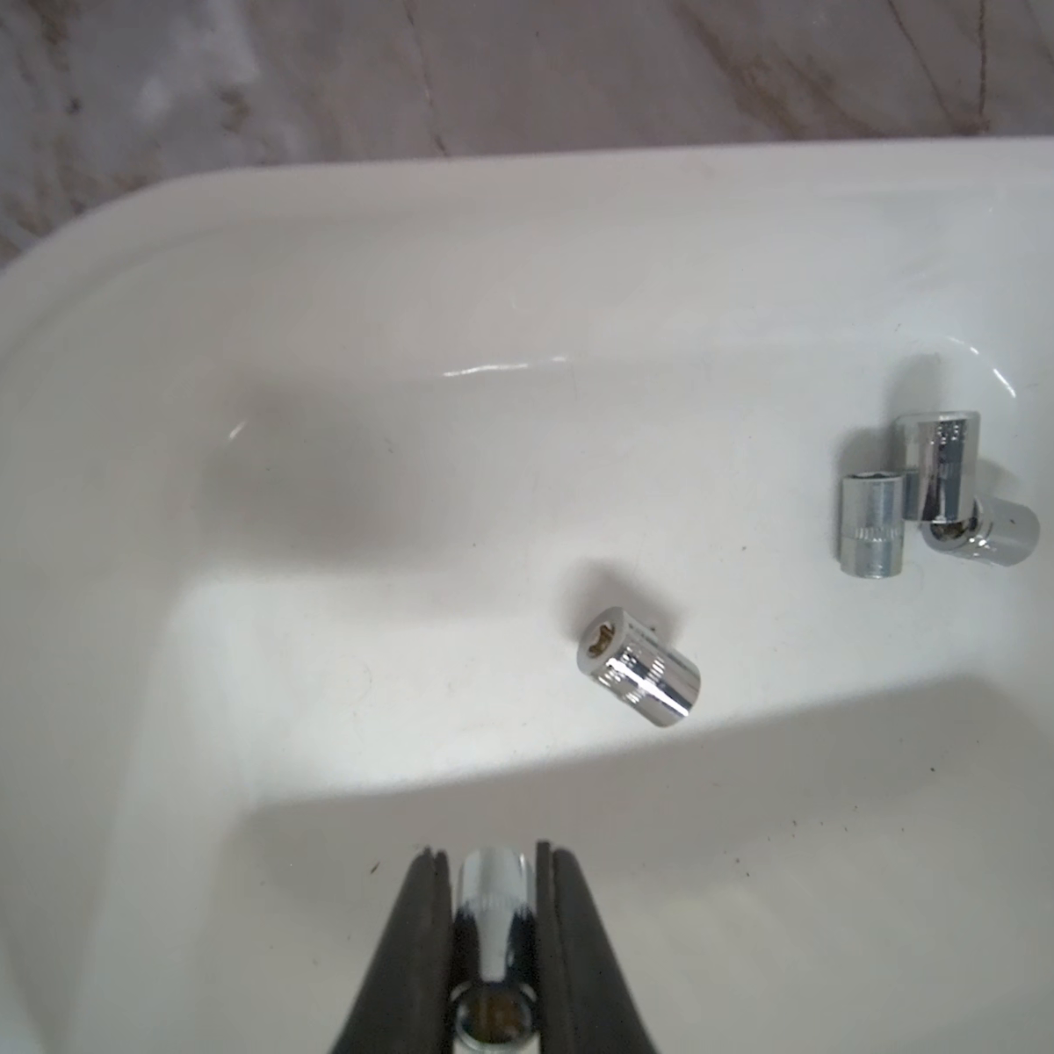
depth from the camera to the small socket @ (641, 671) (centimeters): 14
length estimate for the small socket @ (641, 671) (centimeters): 3
